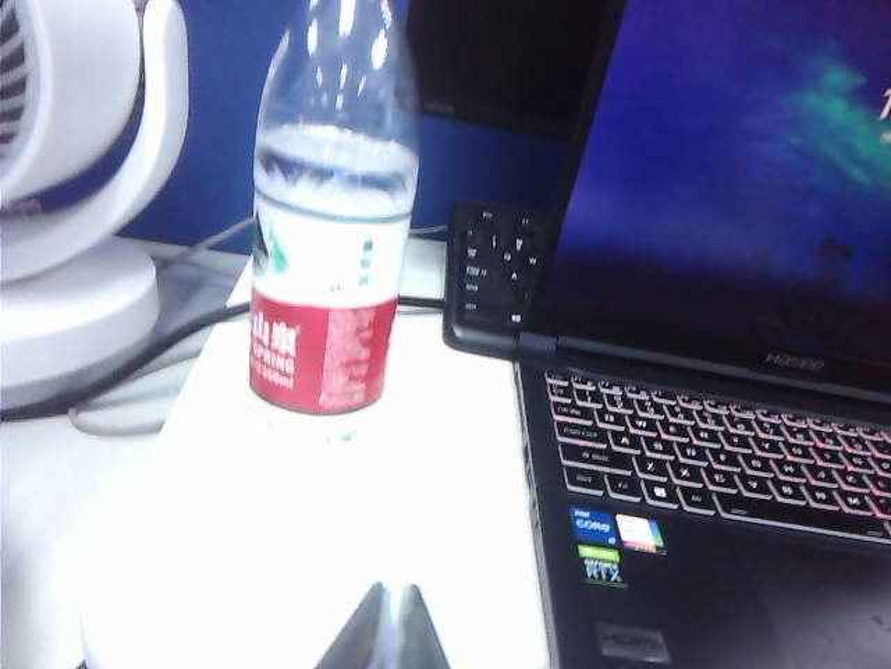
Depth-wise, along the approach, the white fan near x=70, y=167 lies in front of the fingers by 11.4 in.
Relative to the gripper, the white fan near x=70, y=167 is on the left.
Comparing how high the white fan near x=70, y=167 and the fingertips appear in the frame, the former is higher.
